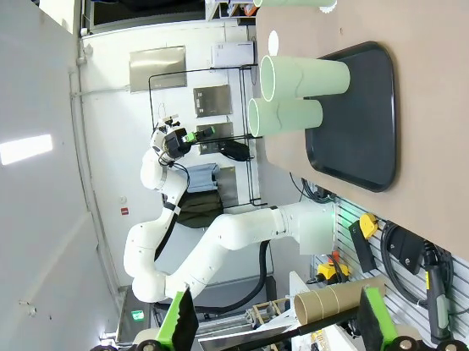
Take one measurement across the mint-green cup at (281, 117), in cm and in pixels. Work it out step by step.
Real size ≈ 17.0 cm
Edges: (248, 117), (322, 117)
Size in the image = 322 - 248 = 74 px
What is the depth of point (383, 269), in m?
0.79
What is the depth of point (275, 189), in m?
4.03
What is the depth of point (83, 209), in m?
3.69
